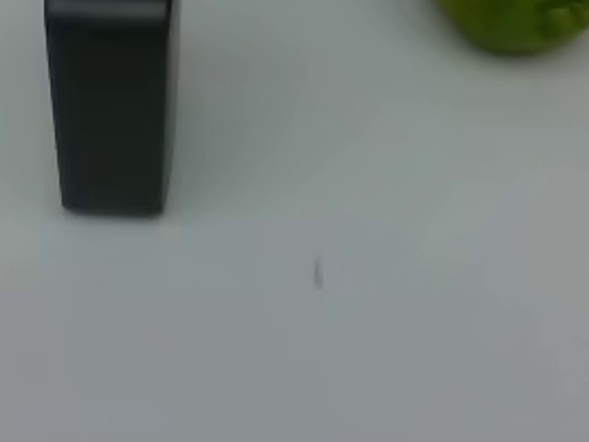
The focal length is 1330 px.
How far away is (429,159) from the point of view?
460mm

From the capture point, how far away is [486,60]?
48.7 centimetres

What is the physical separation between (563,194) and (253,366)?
12.4cm

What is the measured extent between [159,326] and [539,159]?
14.5 centimetres

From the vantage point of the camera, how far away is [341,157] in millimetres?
456

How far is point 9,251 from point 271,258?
0.274ft

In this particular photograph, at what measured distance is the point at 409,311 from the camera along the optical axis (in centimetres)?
42.6

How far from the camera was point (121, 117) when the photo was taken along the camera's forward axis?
38.0cm

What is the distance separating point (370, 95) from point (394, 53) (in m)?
0.022

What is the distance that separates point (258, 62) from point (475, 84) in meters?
0.077

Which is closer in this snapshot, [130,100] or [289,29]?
[130,100]

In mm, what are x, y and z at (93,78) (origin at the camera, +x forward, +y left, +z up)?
(362, 55, 39)

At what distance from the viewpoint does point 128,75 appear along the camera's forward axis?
1.188 feet

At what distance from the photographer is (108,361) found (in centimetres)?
40.5

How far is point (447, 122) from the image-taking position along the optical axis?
469 millimetres

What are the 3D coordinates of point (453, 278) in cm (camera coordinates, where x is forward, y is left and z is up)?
(43.4, -5.0, -1.8)

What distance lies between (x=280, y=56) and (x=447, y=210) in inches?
3.26

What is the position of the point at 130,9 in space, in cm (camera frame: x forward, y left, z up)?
(34.1, 4.2, 5.4)

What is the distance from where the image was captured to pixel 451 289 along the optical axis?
43.2 centimetres
